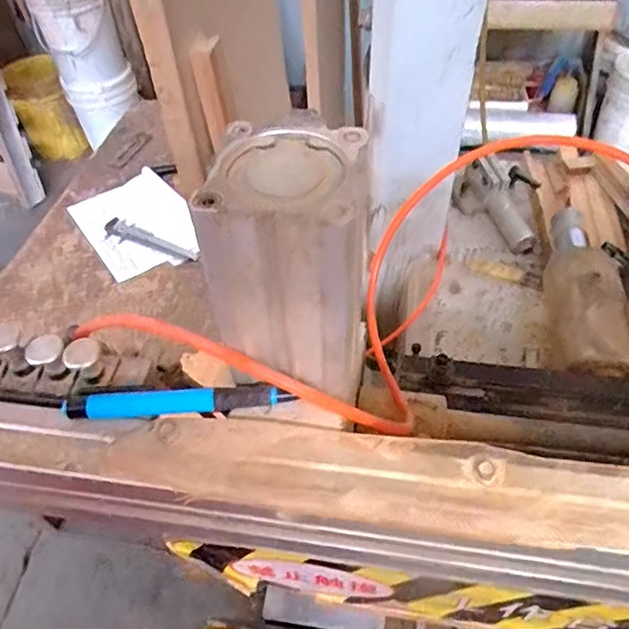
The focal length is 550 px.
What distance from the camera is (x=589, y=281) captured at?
2.058ft

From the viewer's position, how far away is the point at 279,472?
27.0cm

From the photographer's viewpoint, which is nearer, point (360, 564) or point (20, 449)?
point (20, 449)

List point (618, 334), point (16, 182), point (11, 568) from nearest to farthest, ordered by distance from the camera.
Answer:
1. point (618, 334)
2. point (11, 568)
3. point (16, 182)

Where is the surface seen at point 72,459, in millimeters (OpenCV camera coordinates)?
(-123, 74, 283)

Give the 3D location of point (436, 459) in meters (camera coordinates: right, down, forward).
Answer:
(0.059, 0.071, 0.270)

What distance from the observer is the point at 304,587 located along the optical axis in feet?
1.20

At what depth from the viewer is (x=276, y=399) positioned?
29.0 cm

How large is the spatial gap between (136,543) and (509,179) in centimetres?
116.6

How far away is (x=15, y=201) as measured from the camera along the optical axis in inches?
87.42

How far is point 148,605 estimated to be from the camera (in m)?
1.35

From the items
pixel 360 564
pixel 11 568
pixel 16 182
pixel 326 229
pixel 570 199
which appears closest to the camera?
pixel 326 229

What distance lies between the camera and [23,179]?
2070 millimetres

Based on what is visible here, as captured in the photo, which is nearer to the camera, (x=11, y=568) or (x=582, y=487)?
(x=582, y=487)

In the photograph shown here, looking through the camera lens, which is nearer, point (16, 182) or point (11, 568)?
point (11, 568)

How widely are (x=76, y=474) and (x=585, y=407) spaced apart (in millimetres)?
447

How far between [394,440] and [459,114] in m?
0.56

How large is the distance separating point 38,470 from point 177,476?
0.08 metres

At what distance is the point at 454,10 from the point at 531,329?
416mm

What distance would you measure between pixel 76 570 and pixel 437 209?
1201 mm

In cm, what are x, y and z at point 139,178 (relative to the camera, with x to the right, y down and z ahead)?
(-43.9, -34.1, 138.7)

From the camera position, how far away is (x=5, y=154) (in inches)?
77.03

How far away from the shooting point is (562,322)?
60.1cm
